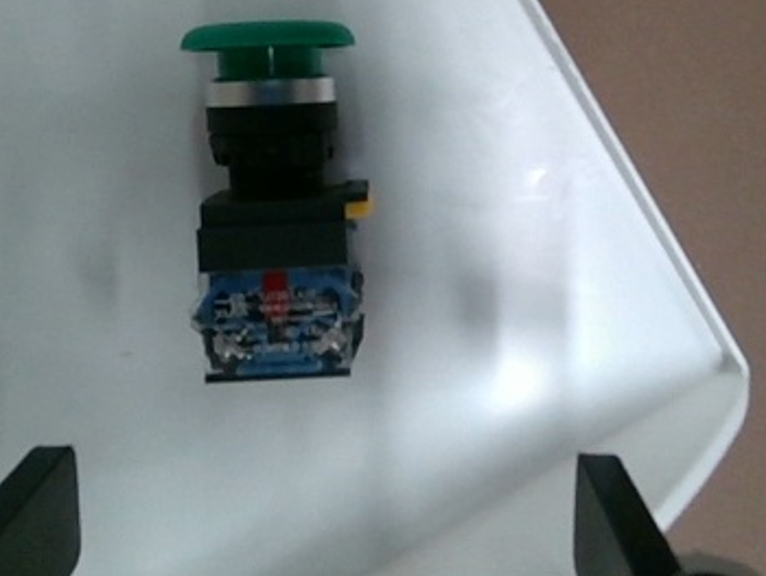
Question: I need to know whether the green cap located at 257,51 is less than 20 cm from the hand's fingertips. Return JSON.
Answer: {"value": true}

